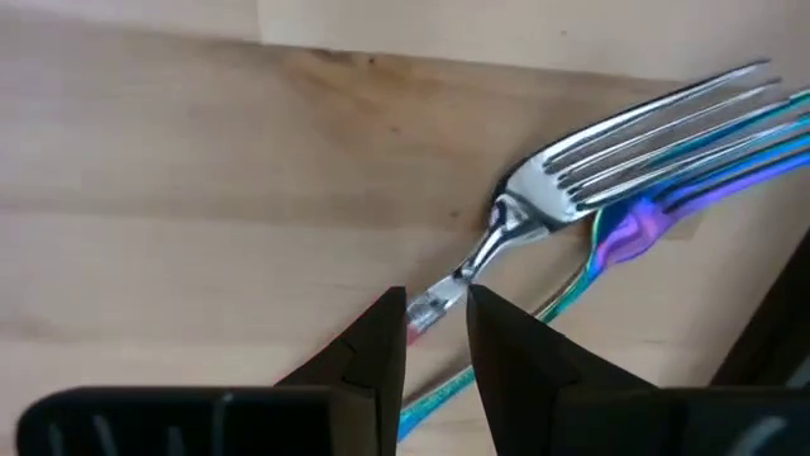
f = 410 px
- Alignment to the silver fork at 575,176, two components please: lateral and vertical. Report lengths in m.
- 0.035 m to the right and 0.031 m up.
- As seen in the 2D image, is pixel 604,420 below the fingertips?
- Yes.
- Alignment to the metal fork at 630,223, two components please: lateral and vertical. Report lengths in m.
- 0.054 m to the right and 0.017 m up.
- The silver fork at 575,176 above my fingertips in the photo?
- Yes.
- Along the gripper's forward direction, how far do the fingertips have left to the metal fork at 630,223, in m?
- Looks like 0.012 m.
